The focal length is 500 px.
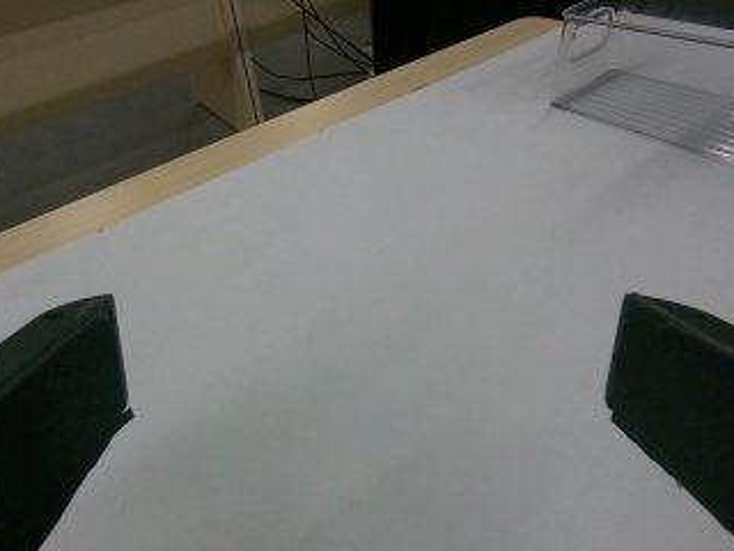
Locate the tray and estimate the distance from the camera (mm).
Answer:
(691,109), 400 mm

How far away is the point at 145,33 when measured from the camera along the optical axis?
1393 millimetres

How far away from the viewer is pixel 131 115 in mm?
2121

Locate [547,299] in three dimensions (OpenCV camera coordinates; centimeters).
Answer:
(9.6, 1.3, 27.6)

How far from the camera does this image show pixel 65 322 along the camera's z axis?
0.238 feet

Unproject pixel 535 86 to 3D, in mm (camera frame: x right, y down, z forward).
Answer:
(155, -176, 475)

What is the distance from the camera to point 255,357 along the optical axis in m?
0.258

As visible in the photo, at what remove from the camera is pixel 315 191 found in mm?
370

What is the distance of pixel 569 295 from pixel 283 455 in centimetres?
17.2

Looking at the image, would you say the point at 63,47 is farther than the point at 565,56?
Yes

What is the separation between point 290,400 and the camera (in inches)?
9.33

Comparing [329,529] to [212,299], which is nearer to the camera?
[329,529]

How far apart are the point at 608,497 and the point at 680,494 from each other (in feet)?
0.085

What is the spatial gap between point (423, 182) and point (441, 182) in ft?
0.043

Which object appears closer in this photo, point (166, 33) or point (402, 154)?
point (402, 154)

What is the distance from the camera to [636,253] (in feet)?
0.980

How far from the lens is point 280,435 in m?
0.223

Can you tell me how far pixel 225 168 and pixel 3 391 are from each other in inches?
16.35
